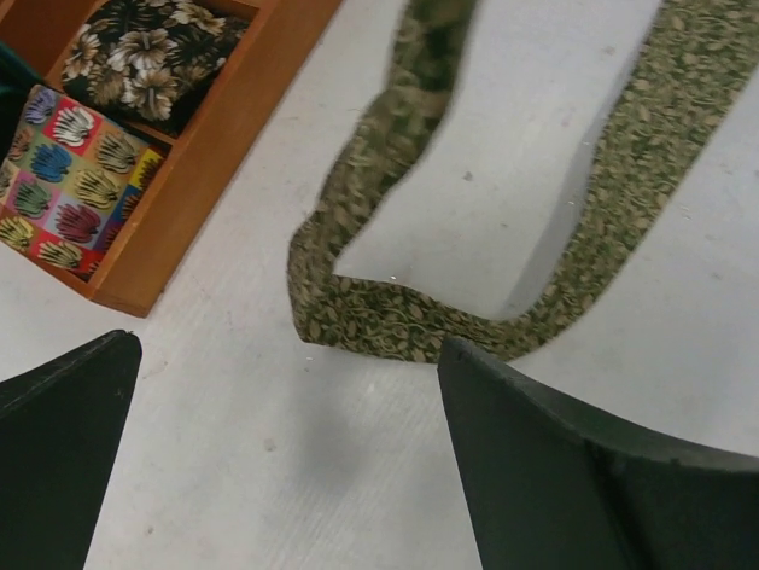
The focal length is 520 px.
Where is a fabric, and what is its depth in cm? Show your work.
Location: (81, 166)
Edge pixels: (29, 255), (102, 116)
Size in pixels = √((102 - 29)² + (255 - 116)²) = 157 px
Real size ≈ 7.1 cm
Distance from the camera = focal length × real size / size in pixels = 520 × 7.1 / 157 = 23.5 cm
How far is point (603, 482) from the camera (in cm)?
6.6
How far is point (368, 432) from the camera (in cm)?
24.6
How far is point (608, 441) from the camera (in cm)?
7.5
